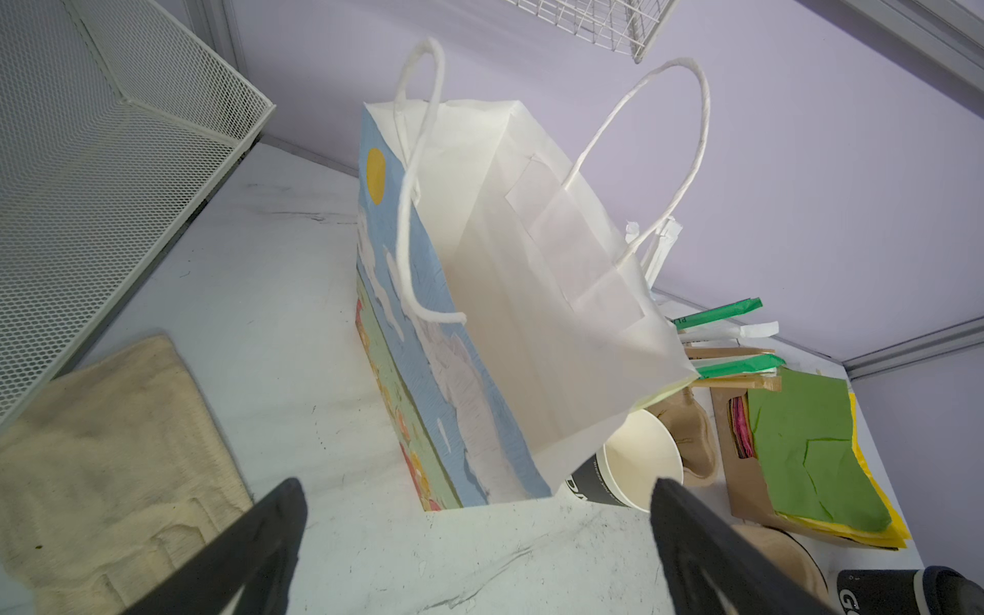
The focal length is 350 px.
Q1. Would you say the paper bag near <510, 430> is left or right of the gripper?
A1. Right.

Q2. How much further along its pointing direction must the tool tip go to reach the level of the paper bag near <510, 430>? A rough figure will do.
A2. Approximately 4 cm.

